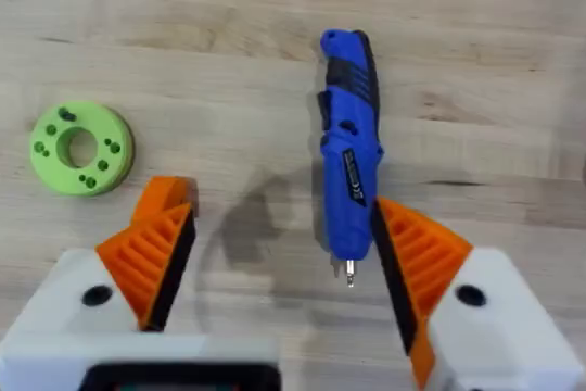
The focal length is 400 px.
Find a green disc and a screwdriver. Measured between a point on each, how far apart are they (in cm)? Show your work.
Green disc: at (74, 117), depth ~ 35.9 cm
Screwdriver: at (348, 99), depth ~ 34.4 cm
Gap across the image ~ 24.6 cm
Depth gap = 35.9 - 34.4 = 1.5 cm
Total distance = sqrt(gap across the image**2 + depth gap**2) = sqrt(24.6**2 + 1.5**2) = 24.6 cm
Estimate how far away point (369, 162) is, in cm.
34.1
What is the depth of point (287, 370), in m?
0.375
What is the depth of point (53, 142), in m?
0.360
